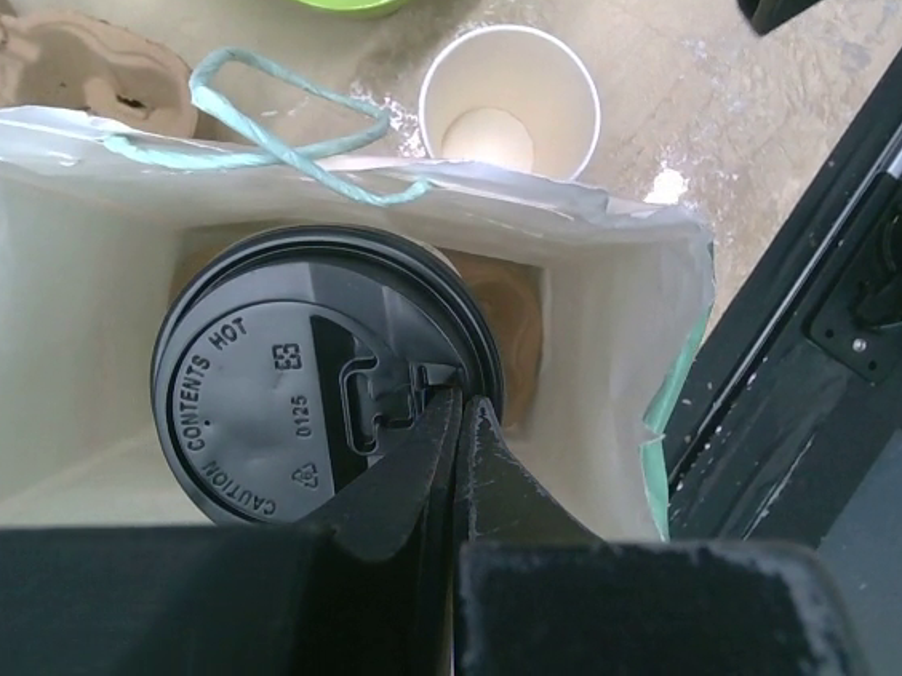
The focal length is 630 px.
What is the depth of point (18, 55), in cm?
31.7
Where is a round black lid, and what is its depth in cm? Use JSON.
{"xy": [304, 352], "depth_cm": 14.0}
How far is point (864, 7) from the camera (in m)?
0.437
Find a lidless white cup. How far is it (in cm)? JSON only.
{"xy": [510, 101], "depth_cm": 38.6}
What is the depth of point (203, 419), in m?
0.143
